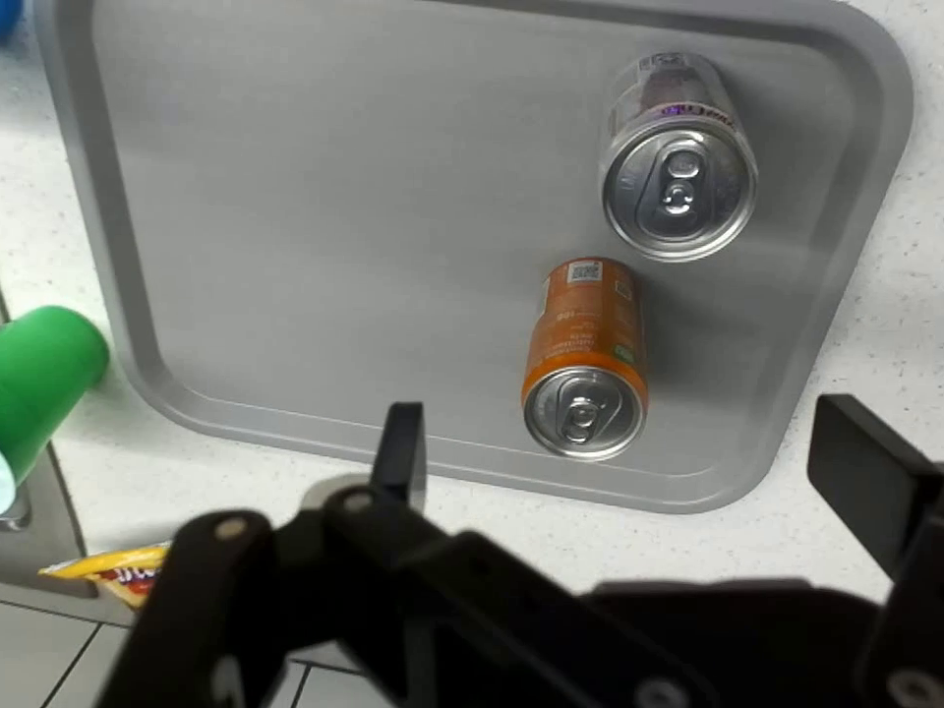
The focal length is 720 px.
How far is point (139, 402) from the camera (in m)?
0.506
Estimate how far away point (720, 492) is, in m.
0.453
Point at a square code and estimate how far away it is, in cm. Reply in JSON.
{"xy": [584, 270], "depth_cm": 37.3}
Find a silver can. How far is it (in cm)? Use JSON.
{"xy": [679, 162], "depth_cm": 24.9}
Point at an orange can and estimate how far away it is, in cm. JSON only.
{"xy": [585, 345], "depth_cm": 31.4}
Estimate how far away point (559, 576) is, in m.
0.538
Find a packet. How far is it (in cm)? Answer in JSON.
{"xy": [118, 569], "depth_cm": 59.0}
